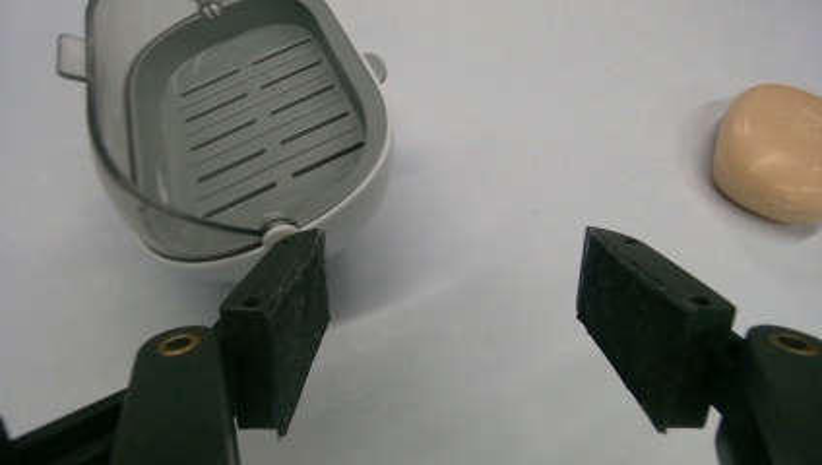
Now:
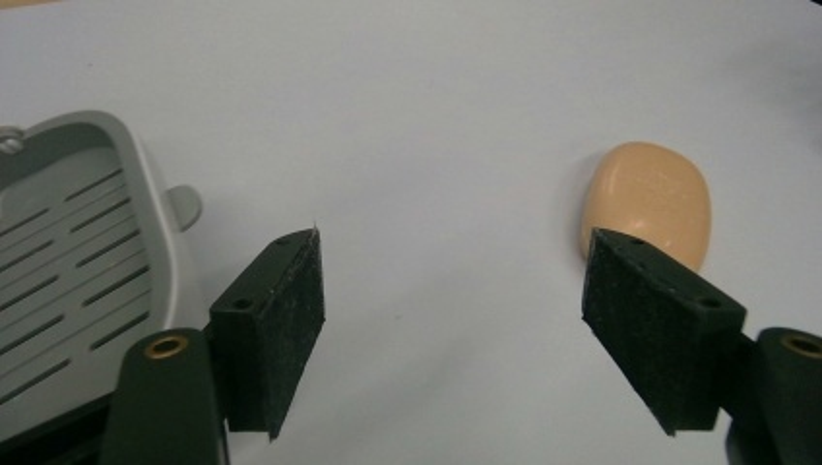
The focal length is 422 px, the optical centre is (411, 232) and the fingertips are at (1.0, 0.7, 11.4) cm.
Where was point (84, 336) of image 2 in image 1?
[286, 165]
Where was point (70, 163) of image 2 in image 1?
[257, 34]
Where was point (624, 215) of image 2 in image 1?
[763, 150]
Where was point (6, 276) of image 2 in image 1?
[207, 119]
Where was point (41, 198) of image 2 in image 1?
[233, 60]
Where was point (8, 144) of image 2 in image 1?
[211, 8]
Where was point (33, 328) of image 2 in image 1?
[237, 159]
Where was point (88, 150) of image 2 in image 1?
[273, 24]
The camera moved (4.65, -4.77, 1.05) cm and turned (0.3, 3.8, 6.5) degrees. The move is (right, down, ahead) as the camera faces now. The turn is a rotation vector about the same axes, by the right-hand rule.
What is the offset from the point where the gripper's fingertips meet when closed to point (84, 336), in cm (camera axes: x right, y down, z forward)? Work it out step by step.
Same point in image 1: (286, 165)
Lens distortion: small
With the camera's turn undone = (286, 165) rotated by (-0.3, -3.8, -6.5) degrees = (248, 182)
Parallax in x = 248 - 84 = 164 px
Pixels from centre = 248 - 411 = -163 px
Depth = (focal length · move right - pixels from centre · move ahead) / parallax = (422 · 4.65 - (-163) · 1.05) / 164 = (1962.3 - (-171.15)) / 164 = 2133.45 / 164 = 13.0 cm
Right of the camera = (x - centre x) · depth / focal length = (84 - 411) · 13.0 / 422 = -10.1 cm
Down from the camera = (y - centre y) · depth / focal length = (336 - 232) · 13.0 / 422 = 3.2 cm
Offset = (right, down, depth) - fingertips = (-10.1, 3.2, 13.0) - (1.0, 0.7, 11.4) = (-11.1, 2.5, 1.6) cm
Between the fingers? no
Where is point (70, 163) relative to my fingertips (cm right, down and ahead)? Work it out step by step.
Same point in image 1: (257, 34)
Lens distortion: small
With the camera's turn undone = (257, 34) rotated by (-0.3, -3.8, -6.5) degrees = (203, 52)
Parallax in x = 203 - 70 = 133 px
Pixels from centre = 203 - 411 = -208 px
Depth = (focal length · move right - pixels from centre · move ahead) / parallax = (422 · 4.65 - (-208) · 1.05) / 133 = (1962.3 - (-218.4)) / 133 = 2180.7 / 133 = 16.4 cm
Right of the camera = (x - centre x) · depth / focal length = (70 - 411) · 16.4 / 422 = -13.3 cm
Down from the camera = (y - centre y) · depth / focal length = (163 - 232) · 16.4 / 422 = -2.7 cm
Offset = (right, down, depth) - fingertips = (-13.3, -2.7, 16.4) - (1.0, 0.7, 11.4) = (-14.3, -3.4, 5.0) cm
Between the fingers? no
